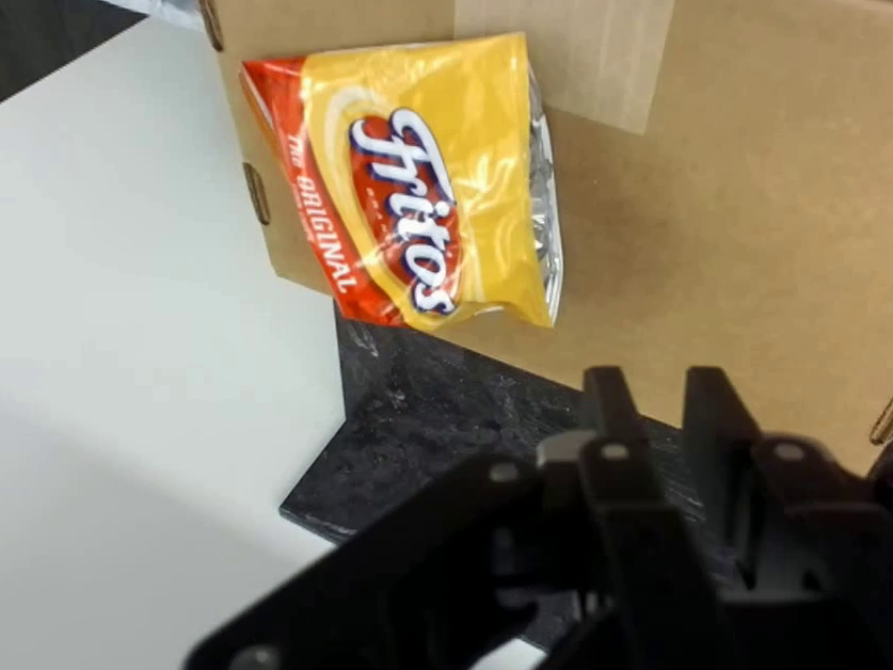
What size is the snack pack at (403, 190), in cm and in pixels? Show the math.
Real size ≈ 10.9 cm
Opposite edges: (389, 47), (418, 328)
Size in pixels = √((418 − 389)² + (328 − 47)²) = 282 px
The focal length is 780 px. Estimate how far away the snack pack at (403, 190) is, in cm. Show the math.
Depth = focal length × real size ÷ size in pixels = 780 × 10.9 ÷ 282 = 30.1 cm
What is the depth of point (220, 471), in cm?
65.6
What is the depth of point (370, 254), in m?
0.318
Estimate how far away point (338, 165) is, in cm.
30.7
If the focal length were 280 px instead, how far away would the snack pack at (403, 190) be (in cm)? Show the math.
Depth = focal length × real size ÷ size in pixels = 280 × 10.9 ÷ 282 = 10.8 cm
